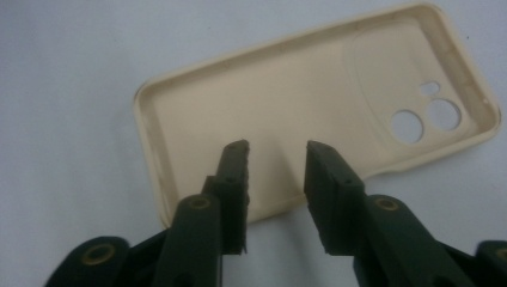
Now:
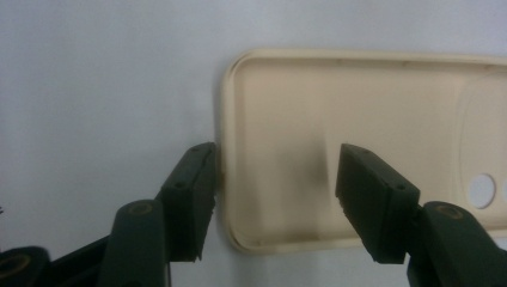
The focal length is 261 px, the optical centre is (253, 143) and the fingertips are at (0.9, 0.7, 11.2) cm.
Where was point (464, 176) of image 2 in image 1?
[383, 121]
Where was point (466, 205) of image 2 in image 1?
[400, 145]
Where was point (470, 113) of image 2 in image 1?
[359, 67]
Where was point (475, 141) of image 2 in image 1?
[376, 87]
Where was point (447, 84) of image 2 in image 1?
[326, 53]
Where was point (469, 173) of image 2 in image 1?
[386, 117]
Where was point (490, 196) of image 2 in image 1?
[419, 127]
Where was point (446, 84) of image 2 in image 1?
[325, 53]
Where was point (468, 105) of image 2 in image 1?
[354, 62]
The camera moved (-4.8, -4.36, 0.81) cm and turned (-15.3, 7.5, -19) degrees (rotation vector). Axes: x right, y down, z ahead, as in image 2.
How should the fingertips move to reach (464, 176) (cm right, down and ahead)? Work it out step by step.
Same point in image 1: (383, 121)
Lens distortion: small
Without the rotation = (383, 121) rotated by (15.3, -7.5, 19) degrees = (358, 91)
Disparity in x = 358 - 464 = -106 px
Pixels from centre = 358 - 253 = 105 px
Depth = (focal length × move right - pixels from centre × move ahead) / disparity = (261 × (-4.8) - 105 × 0.81) / (-106) = (-1252.8 - 85.05) / (-106) = -1337.85 / (-106) = 12.6 cm
Right of the camera = (x - centre x) × depth / focal length = (464 - 253) × 12.6 / 261 = 10.2 cm
Down from the camera = (y - centre y) × depth / focal length = (176 - 143) × 12.6 / 261 = 1.6 cm
From the fingertips = (right, down, depth) - fingertips = (10.2, 1.6, 12.6) - (0.9, 0.7, 11.2) = (9.3, 0.9, 1.4) cm
Between the fingers? no
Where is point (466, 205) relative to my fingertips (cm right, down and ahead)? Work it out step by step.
Same point in image 1: (400, 145)
Lens distortion: small
Without the rotation = (400, 145) rotated by (15.3, -7.5, 19) degrees = (363, 118)
Disparity in x = 363 - 466 = -103 px
Pixels from centre = 363 - 253 = 110 px
Depth = (focal length × move right - pixels from centre × move ahead) / disparity = (261 × (-4.8) - 110 × 0.81) / (-103) = (-1252.8 - 89.1) / (-103) = -1341.9 / (-103) = 13.0 cm
Right of the camera ≈ 10.8 cm
Down from the camera ≈ 3.1 cm
From the fingertips = (right, down, depth) - fingertips = (10.8, 3.1, 13.0) - (0.9, 0.7, 11.2) = (9.9, 2.4, 1.8) cm
Between the fingers? no
